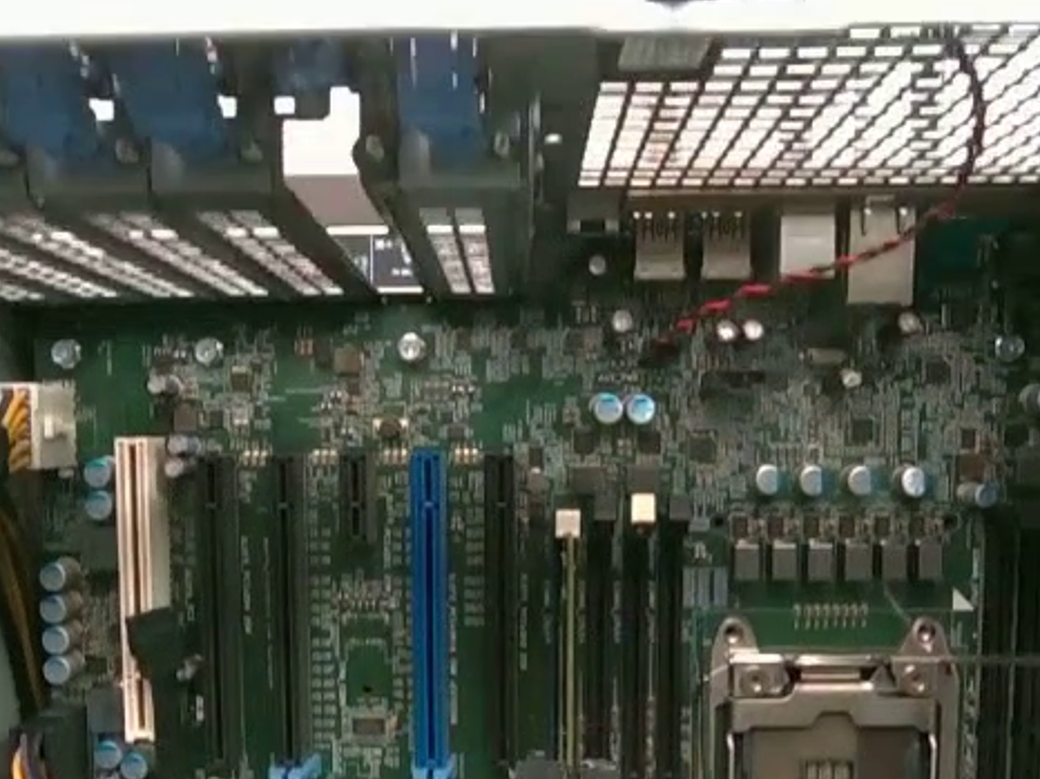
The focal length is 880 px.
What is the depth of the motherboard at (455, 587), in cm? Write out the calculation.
Actual size ≈ 27.3 cm
Edges: (42, 606), (981, 563)
Size in pixels = √((981 − 42)² + (606 − 563)²) = 940 px
Depth = focal length × actual size ÷ size in pixels = 880 × 27.3 ÷ 940 = 25.6 cm
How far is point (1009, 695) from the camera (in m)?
0.256
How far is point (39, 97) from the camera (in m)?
0.134
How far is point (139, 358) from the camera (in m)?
0.255
